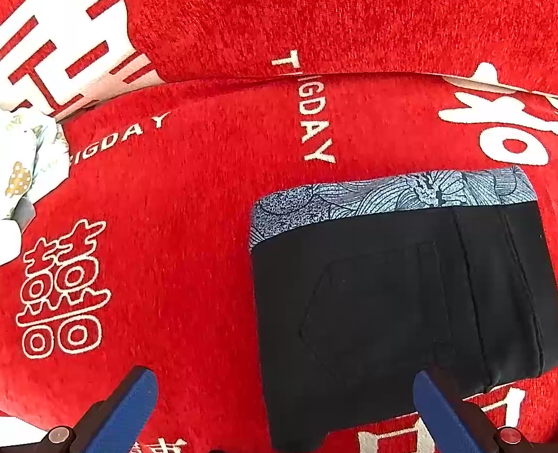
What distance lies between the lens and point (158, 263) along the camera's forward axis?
1.112 ft

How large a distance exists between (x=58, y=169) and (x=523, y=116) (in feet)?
2.253

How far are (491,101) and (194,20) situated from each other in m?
0.401

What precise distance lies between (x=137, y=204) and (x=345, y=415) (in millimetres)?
330

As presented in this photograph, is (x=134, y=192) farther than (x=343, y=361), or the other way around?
(x=134, y=192)

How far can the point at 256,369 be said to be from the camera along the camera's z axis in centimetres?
29.1

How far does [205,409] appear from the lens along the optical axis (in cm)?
28.9

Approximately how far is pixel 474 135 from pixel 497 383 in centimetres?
29.3

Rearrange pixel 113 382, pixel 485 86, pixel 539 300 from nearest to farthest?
pixel 539 300 → pixel 113 382 → pixel 485 86

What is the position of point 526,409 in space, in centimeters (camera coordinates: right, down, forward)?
(27.9, 18.8, 22.2)

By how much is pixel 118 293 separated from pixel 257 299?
7.67 inches

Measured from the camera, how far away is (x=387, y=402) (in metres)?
0.196

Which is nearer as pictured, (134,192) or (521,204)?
(521,204)

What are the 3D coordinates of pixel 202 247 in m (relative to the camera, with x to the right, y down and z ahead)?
(-0.083, 0.022, 0.338)

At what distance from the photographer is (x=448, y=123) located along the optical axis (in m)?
0.342

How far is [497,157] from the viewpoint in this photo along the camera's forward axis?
1.035ft

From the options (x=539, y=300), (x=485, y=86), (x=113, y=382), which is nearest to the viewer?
(x=539, y=300)

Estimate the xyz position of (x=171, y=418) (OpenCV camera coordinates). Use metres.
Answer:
(-0.126, 0.215, 0.295)

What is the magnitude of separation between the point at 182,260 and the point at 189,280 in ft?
0.079

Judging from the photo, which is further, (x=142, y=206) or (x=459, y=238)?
(x=142, y=206)

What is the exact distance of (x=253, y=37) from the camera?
0.329 meters

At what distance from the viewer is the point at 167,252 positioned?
0.342 metres

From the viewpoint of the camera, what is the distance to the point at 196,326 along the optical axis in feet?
1.024
